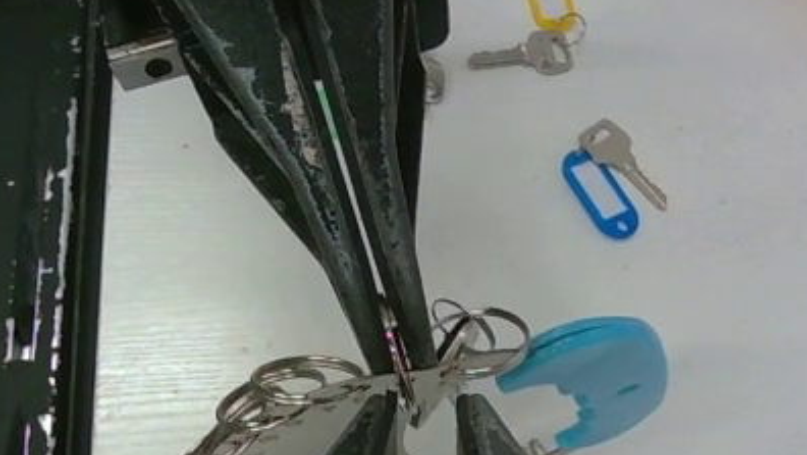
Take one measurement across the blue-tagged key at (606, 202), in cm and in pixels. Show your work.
Actual span ≈ 4.8 cm
Edges: (572, 151), (629, 236)
Apparent span = √((629 − 572)² + (236 − 151)²) = 102 px
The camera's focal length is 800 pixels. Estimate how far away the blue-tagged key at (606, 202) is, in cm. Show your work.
Depth = focal length × actual span / apparent span = 800 × 4.8 / 102 = 37.6 cm
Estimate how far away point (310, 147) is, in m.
0.135
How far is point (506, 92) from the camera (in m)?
0.381
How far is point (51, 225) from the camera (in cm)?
33.1
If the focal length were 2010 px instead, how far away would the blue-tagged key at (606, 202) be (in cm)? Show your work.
Depth = focal length × actual span / apparent span = 2010 × 4.8 / 102 = 94.6 cm
